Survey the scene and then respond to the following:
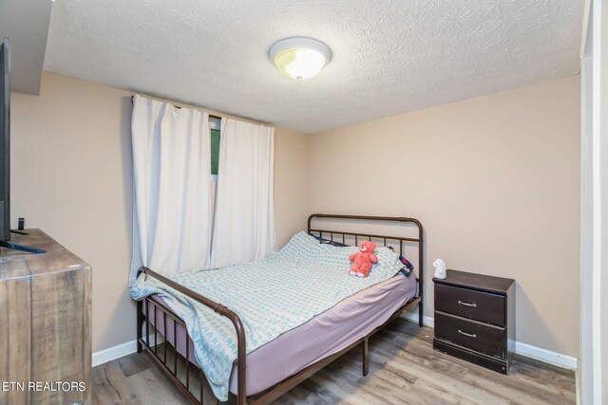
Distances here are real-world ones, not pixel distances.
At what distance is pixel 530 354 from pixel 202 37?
3.46 metres

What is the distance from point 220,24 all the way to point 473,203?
2.56 metres

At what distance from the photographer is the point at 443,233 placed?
9.37 feet

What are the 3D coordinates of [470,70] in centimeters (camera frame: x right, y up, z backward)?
(124, 98, -208)

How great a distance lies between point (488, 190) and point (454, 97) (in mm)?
922

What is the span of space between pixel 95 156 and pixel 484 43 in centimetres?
295

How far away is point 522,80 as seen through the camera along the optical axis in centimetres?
226

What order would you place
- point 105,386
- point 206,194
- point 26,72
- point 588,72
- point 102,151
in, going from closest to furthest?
point 588,72 → point 26,72 → point 105,386 → point 102,151 → point 206,194

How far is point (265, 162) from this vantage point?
3.46 m

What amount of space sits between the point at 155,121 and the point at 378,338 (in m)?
2.94

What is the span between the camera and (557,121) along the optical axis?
225cm

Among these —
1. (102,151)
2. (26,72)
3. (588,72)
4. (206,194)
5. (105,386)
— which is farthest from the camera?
(206,194)

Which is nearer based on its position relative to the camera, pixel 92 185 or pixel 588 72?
pixel 588 72

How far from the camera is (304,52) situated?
5.61 feet

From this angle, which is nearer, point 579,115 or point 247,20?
point 247,20

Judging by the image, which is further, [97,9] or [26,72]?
[26,72]

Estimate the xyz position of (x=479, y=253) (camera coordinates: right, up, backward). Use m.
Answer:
(1.65, -0.48, -2.64)

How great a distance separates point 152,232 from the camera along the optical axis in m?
2.56

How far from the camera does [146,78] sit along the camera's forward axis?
2205mm

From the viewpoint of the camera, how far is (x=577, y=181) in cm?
217

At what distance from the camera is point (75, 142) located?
2.23 meters

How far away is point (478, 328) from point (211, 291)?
85.4 inches

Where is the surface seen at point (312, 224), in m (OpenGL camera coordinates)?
(0.12, -0.32, -4.12)
